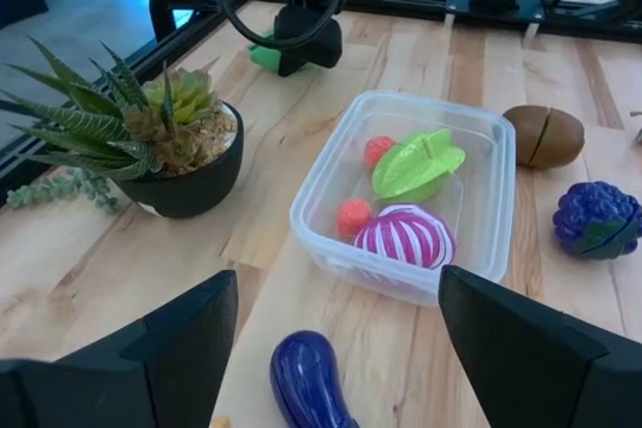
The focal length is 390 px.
1. Euclidean distance to the gripper's fingertips: which is larger, that of the purple eggplant or that of the plant pot at (184, 178)? Name the object.
plant pot
2. Is the purple-and-white toy inside the sphere of radius 21 cm centered on the gripper fingertips?
yes
